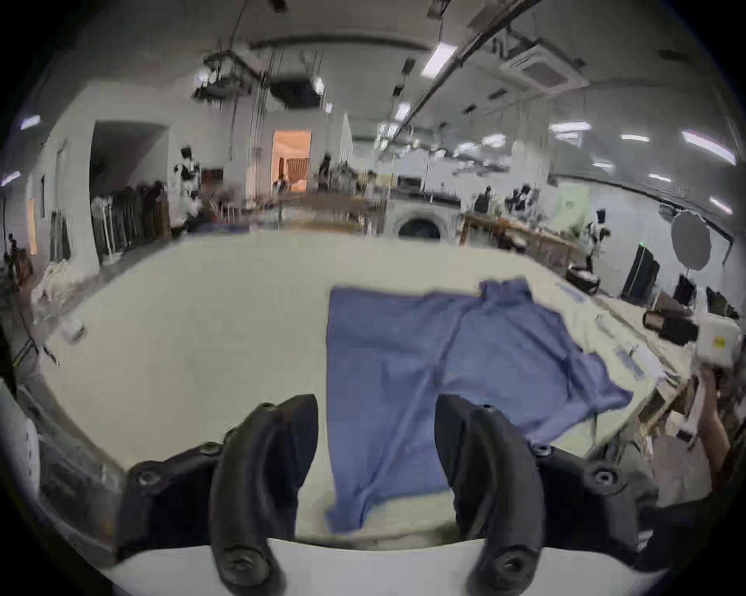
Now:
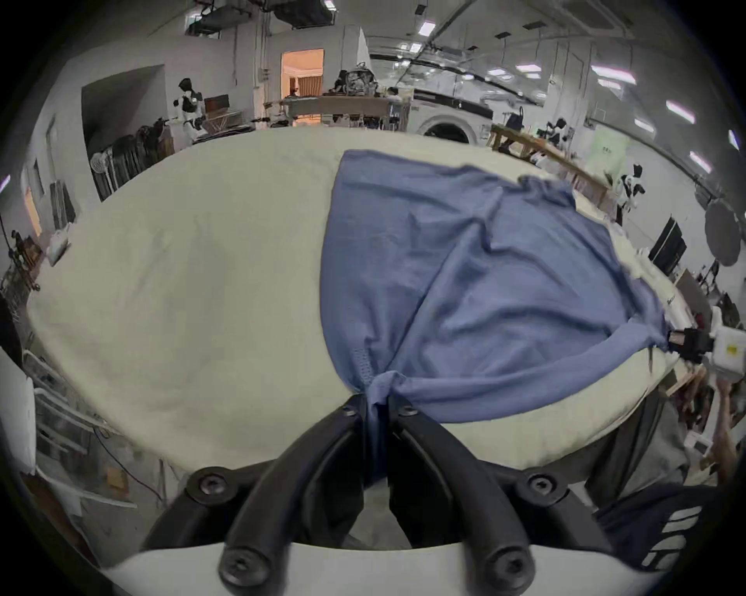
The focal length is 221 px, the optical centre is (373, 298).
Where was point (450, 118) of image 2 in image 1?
[423, 213]
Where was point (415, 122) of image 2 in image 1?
[391, 220]
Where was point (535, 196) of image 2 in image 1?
[491, 304]
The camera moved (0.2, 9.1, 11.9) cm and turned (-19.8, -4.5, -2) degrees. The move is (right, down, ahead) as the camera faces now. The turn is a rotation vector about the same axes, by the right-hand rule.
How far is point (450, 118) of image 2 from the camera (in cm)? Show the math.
Same point in image 1: (423, 213)
Lens distortion: too large to triangulate
Depth ≈ 109.8 cm
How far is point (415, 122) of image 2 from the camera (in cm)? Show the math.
Same point in image 1: (391, 220)
Lens distortion: too large to triangulate
Depth ≈ 114.9 cm
